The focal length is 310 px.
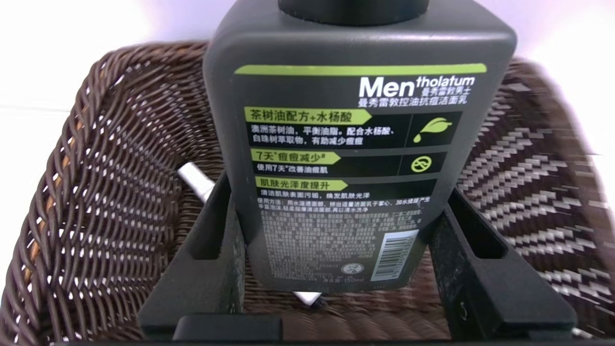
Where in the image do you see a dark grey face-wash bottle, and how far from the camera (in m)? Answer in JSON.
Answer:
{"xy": [346, 158], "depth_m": 0.076}

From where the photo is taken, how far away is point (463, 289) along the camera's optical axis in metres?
0.084

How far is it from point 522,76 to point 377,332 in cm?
19.0

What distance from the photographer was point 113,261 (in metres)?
0.187

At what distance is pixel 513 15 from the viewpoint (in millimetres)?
183

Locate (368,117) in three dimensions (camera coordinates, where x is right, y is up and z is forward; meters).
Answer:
(0.013, 0.013, 0.068)

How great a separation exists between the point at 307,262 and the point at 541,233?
0.163 meters

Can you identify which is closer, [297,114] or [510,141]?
[297,114]

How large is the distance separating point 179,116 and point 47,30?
126mm

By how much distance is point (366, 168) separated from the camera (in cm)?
7.8

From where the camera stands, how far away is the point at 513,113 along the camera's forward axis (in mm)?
212

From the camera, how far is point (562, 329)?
0.216 feet

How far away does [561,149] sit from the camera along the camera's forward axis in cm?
18.3

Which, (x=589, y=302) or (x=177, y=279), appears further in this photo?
(x=589, y=302)

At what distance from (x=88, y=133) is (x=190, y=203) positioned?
101 millimetres

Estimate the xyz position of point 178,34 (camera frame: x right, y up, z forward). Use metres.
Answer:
(-0.093, 0.102, 0.223)

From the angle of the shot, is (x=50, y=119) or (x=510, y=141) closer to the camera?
(x=510, y=141)

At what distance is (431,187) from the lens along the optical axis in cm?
8.5
